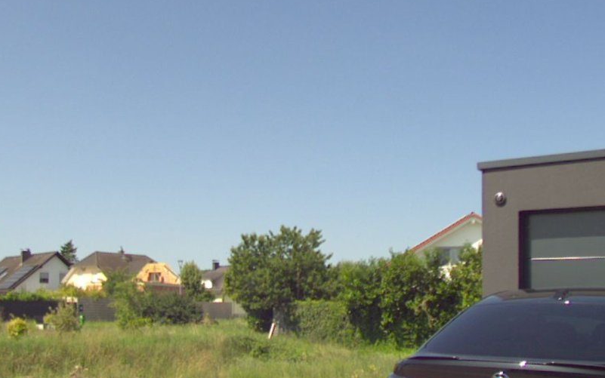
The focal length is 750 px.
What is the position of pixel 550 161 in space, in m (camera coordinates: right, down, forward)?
(2.63, -0.26, 8.69)

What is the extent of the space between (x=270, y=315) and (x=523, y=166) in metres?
40.3

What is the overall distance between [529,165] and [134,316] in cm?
3261

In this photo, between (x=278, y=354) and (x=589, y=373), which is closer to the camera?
(x=589, y=373)

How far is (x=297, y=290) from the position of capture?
46.6 m

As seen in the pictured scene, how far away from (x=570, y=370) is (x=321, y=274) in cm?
4368

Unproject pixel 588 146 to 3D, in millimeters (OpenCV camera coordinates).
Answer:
(2905, -385, 8393)

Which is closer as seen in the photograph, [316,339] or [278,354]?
[278,354]

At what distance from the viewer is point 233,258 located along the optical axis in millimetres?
47960

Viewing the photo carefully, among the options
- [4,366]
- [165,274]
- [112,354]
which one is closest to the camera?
[4,366]

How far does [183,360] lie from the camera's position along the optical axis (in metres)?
29.0

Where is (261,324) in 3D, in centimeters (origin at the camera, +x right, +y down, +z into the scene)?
(-265, 835, 4752)

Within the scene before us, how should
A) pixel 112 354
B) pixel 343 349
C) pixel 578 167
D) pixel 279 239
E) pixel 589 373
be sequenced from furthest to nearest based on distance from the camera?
pixel 279 239
pixel 343 349
pixel 112 354
pixel 578 167
pixel 589 373

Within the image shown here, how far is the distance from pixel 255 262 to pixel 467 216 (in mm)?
16834

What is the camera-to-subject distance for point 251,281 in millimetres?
45617

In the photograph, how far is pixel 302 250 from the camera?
4663 cm

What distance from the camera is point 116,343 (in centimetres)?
2626

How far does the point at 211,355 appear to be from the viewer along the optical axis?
31026 mm

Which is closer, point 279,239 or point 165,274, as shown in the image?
point 279,239

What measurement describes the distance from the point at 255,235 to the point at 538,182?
3868 cm

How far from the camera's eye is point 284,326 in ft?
148

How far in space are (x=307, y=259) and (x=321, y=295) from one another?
2542 millimetres

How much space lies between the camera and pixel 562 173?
8649 mm
